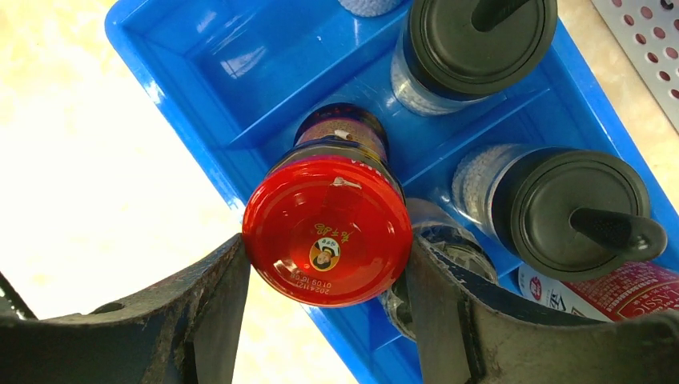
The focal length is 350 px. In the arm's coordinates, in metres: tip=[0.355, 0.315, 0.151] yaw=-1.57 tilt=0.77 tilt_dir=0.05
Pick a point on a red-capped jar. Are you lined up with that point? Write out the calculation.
Red-capped jar: pixel (328, 235)
Where the gripper would land if it went straight down: (330, 241)
Error right in the picture: about 0.001 m
Error up in the picture: about 0.007 m
Picture right, in the arm's axes = (cos(yaw), sin(yaw)) = (cos(-1.57), sin(-1.57)) = (0.001, -1.000)
Picture up, in the arm's axes = (-sin(yaw), cos(yaw)) = (1.000, 0.001)
Move = error right * picture right + error up * picture up = 0.001 * (0.001, -1.000) + 0.007 * (1.000, 0.001) = (0.007, -0.001) m
Target = tip + move = (0.355, 0.315) + (0.007, -0.001) = (0.362, 0.314) m
Length of the move = sqrt(0.007^2 + (-0.001)^2) = 0.007 m
Lined up (within 0.02 m)? 0.007 < 0.02, so yes
